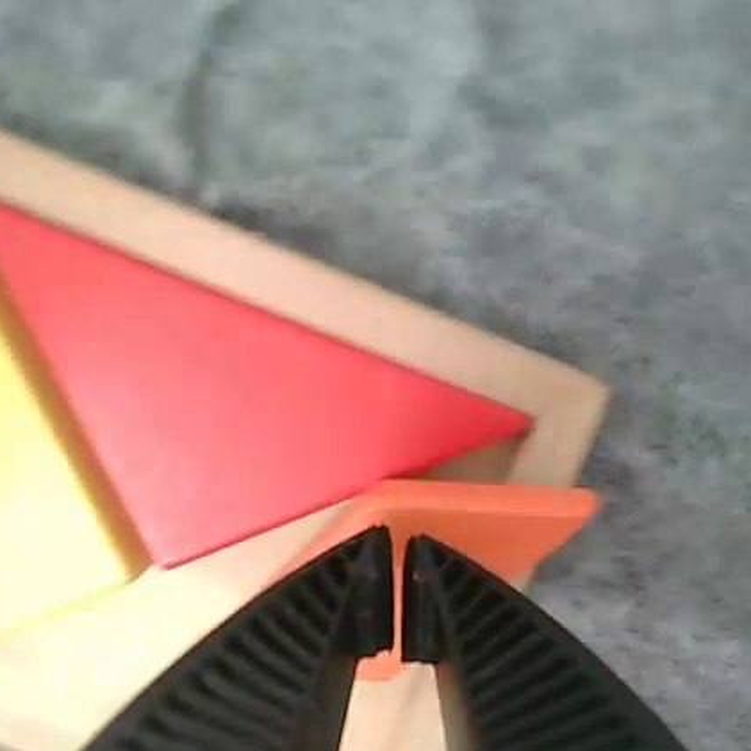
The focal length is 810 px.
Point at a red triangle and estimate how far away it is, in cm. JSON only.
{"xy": [231, 420], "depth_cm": 13.4}
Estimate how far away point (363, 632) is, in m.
0.11
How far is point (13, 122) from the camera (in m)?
0.14
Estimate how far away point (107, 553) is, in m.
0.14
